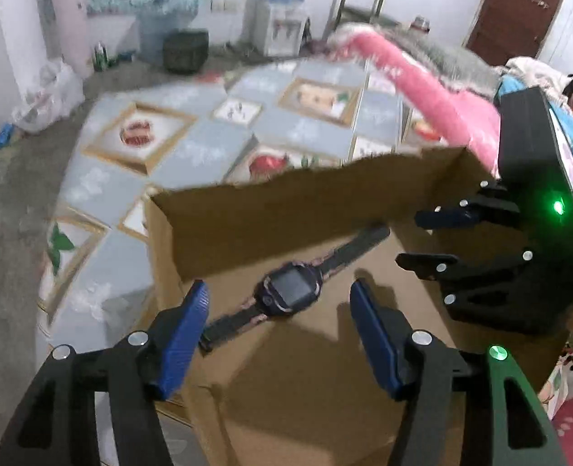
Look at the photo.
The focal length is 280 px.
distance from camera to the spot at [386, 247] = 0.29 m
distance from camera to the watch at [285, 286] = 0.24 m
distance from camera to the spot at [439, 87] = 0.50 m
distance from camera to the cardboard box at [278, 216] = 0.21 m
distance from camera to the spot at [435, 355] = 0.06 m
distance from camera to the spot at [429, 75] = 0.54 m
